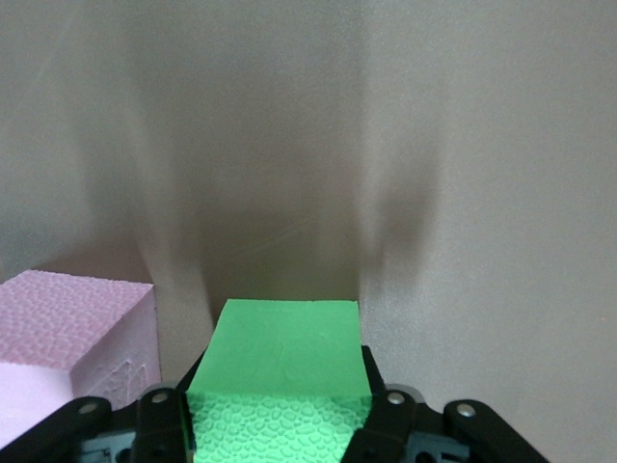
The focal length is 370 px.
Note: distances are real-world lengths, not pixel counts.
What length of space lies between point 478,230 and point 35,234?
0.193 metres

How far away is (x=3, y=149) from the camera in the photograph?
0.503 feet

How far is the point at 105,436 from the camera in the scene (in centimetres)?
10.3

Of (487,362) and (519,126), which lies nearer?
(519,126)

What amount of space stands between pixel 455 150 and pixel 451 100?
19mm

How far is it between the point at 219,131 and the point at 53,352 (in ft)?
0.317

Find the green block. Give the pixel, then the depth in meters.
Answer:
[280,376], 0.126 meters

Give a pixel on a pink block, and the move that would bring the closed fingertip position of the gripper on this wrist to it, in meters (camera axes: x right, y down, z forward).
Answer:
[67,347], offset (-0.073, -0.024, -0.038)

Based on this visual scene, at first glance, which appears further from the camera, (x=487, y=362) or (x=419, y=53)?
(x=487, y=362)

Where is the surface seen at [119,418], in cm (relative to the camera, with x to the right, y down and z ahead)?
(-5.8, 5.5, 11.1)

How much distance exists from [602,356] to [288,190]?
162 millimetres

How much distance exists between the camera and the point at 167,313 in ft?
0.575

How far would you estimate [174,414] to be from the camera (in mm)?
105

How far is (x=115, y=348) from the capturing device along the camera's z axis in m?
0.143

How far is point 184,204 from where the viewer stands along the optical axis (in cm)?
15.7

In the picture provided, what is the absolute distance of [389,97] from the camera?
139 mm

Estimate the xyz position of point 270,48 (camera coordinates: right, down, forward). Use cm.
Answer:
(-1.5, -6.8, 13.6)

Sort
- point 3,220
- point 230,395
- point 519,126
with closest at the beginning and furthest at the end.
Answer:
1. point 230,395
2. point 519,126
3. point 3,220

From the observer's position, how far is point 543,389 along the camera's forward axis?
0.178 m
